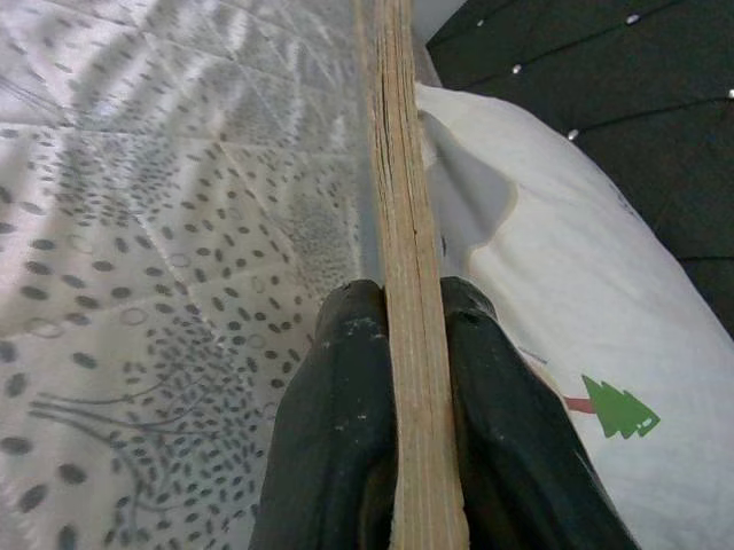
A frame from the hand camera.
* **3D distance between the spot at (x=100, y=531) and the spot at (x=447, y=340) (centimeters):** 15.0
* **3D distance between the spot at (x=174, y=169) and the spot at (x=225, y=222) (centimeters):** 4.2
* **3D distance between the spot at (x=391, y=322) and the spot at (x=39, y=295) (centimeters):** 17.1
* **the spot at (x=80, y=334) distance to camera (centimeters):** 18.2
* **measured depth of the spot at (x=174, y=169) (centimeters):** 27.4
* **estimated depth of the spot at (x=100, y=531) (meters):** 0.152
